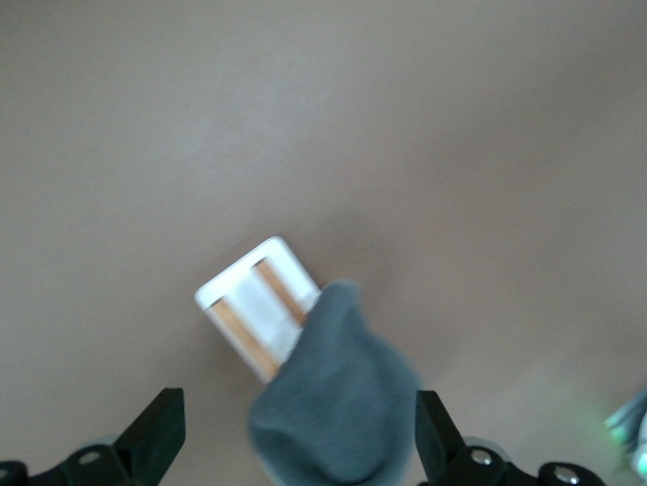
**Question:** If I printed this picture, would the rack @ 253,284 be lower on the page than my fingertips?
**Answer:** no

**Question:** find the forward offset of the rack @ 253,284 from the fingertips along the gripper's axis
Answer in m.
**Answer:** 0.251

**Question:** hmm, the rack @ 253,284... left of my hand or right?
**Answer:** left

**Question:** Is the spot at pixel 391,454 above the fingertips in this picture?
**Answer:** no

